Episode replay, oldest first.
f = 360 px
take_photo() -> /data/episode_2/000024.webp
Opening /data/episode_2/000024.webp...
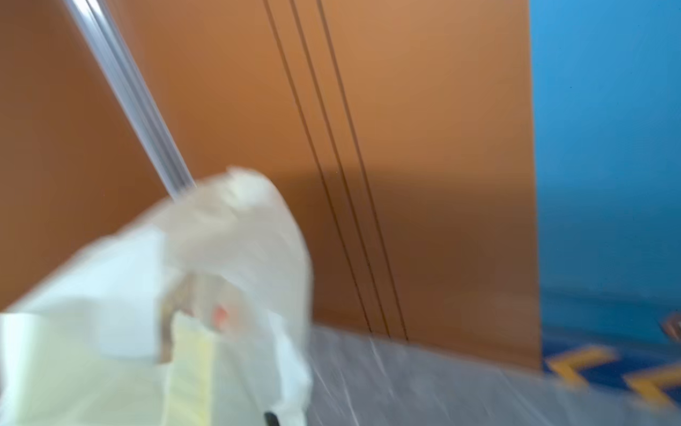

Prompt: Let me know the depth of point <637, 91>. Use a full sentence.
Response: The range from the camera to point <637, 91> is 40.3 centimetres.

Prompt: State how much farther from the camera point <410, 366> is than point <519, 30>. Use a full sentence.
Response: The depth gap between point <519, 30> and the farther point <410, 366> is 26.2 centimetres.

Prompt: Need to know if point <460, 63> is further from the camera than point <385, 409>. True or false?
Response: False.

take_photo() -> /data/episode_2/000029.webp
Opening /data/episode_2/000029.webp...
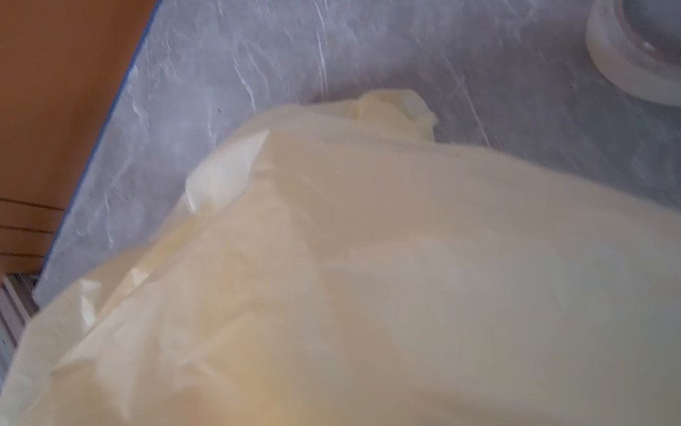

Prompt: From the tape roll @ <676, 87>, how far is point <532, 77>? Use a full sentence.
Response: The tape roll @ <676, 87> and point <532, 77> sit about 5.8 centimetres from each other.

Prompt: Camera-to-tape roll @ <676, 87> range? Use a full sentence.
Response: The tape roll @ <676, 87> has a depth from the camera of 20.8 centimetres.

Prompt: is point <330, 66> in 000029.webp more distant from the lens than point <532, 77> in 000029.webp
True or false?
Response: True.

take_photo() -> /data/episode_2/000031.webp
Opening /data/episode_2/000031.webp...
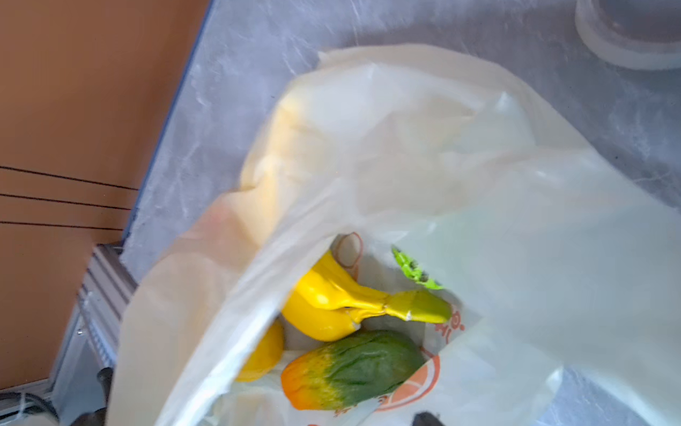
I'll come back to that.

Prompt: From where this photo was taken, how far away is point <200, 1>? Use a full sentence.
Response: The range from the camera to point <200, 1> is 48.7 centimetres.

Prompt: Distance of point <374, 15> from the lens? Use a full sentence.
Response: Point <374, 15> lies at roughly 35.4 centimetres from the camera.

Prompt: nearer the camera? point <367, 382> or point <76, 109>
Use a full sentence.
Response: When point <367, 382> and point <76, 109> are compared by distance to the camera, the closer is point <367, 382>.

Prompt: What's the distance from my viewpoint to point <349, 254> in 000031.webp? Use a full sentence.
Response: The image puts point <349, 254> in 000031.webp at a depth of 34.0 centimetres.

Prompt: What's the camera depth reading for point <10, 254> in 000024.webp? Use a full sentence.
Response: The range from the camera to point <10, 254> in 000024.webp is 46.7 centimetres.

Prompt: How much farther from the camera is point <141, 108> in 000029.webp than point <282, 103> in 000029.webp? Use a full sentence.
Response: Seen from the camera, point <141, 108> in 000029.webp lies further off than point <282, 103> in 000029.webp by about 5.7 centimetres.

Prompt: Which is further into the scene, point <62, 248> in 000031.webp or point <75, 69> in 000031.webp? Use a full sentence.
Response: Comparing point <62, 248> in 000031.webp with point <75, 69> in 000031.webp, the object at greater depth is point <62, 248> in 000031.webp.

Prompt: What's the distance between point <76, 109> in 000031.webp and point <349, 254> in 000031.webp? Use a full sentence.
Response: The vector from point <76, 109> in 000031.webp to point <349, 254> in 000031.webp has a length of 38.6 centimetres.

